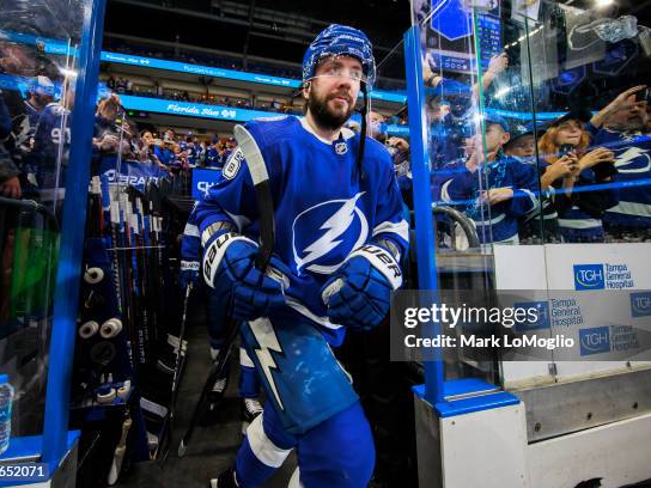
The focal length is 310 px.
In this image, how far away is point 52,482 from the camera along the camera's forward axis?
0.83 m

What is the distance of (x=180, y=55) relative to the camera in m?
14.9

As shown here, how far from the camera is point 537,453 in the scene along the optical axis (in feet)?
4.45

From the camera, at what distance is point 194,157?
32.4 ft

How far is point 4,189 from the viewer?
153 cm

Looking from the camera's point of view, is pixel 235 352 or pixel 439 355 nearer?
pixel 439 355

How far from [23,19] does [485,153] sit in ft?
7.22

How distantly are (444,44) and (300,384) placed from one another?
1.64m

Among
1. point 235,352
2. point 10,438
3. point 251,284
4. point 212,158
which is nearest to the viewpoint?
point 251,284

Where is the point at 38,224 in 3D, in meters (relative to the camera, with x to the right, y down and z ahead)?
(-1.48, -0.10, 1.60)

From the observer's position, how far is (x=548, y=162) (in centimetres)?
205

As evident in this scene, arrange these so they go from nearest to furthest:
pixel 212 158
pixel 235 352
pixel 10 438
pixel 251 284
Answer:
pixel 251 284
pixel 10 438
pixel 235 352
pixel 212 158

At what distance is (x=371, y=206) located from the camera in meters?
1.11

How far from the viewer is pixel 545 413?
54.9 inches

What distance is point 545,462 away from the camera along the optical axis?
137 cm

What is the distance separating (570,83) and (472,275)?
181 centimetres

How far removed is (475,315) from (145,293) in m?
2.10

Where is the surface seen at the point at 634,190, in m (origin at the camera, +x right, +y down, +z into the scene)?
(2.18, -0.38, 2.21)

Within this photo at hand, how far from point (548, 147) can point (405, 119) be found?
1239 millimetres

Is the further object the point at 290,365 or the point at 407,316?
the point at 407,316

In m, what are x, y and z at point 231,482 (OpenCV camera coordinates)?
(-0.37, 0.95, 1.24)

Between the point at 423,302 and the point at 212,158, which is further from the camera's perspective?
the point at 212,158

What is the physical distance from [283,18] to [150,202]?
15627mm
